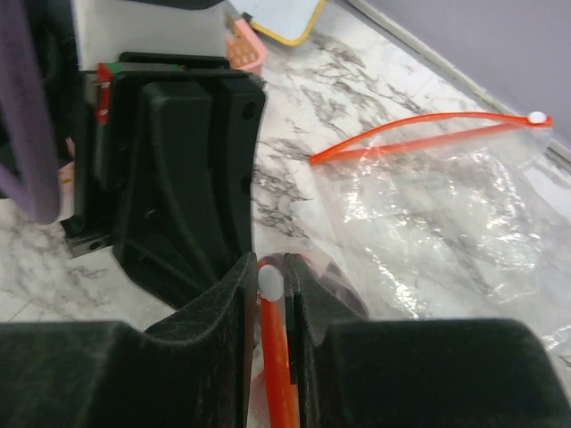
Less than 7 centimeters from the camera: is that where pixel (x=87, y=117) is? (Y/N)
N.
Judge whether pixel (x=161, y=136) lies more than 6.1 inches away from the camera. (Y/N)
N.
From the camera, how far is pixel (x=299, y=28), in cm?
Approximately 44.9 centimeters.
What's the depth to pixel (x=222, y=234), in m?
Approximately 0.149 meters.
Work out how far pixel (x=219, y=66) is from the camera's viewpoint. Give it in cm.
Approximately 14.8 centimeters.
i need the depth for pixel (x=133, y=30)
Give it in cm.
Approximately 11.6 centimeters.
